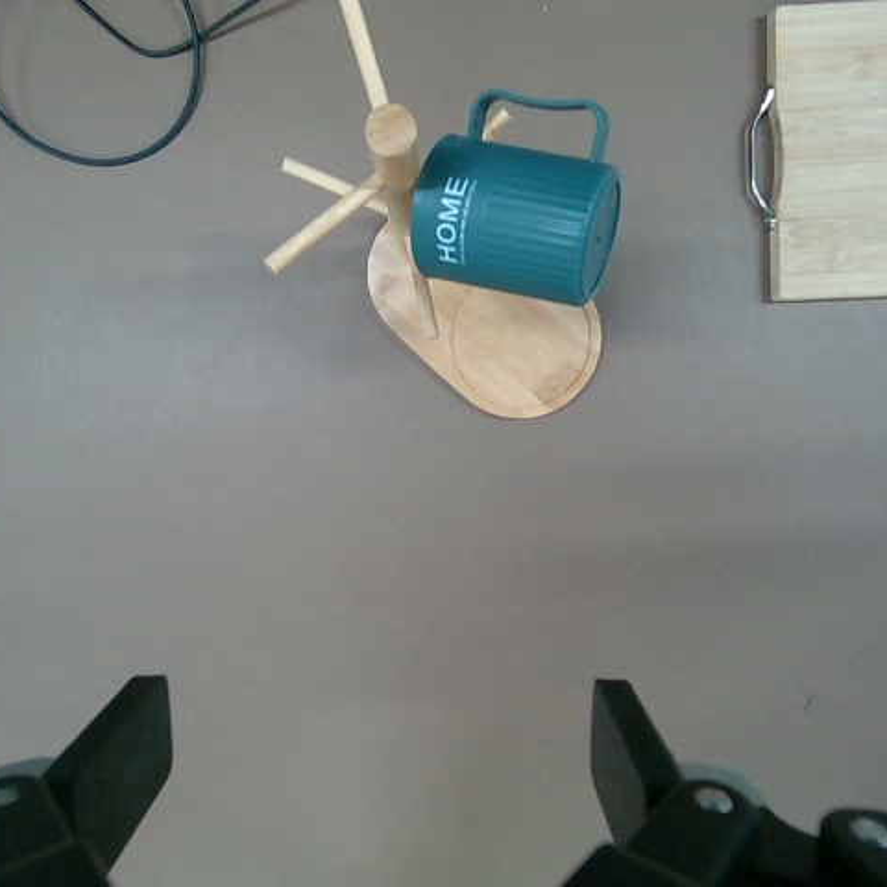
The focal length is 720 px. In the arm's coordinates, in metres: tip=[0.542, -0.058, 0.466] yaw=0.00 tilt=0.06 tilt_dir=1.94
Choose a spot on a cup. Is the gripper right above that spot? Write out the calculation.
Cup: at (516, 222)
Going straight down, the gripper lands at: (427, 505)
Error right in the picture ≈ 0.054 m
Error up in the picture ≈ 0.173 m
Picture right, in the arm's axes = (cos(yaw), sin(yaw)) = (cos(0.00), sin(0.00)) = (1.000, 0.000)
Picture up, in the arm's axes = (-sin(yaw), cos(yaw)) = (0.000, 1.000)
Move = error right × picture right + error up × picture up = 0.054 × (1.000, 0.000) + 0.173 × (0.000, 1.000) = (0.054, 0.173) m
New position = tip + move = (0.542, -0.058) + (0.054, 0.173) = (0.596, 0.115) m
Distance to move = √(0.054² + 0.173²) = 0.181 m
Lined up (within 0.02 m)? 0.181 ≥ 0.02, so no
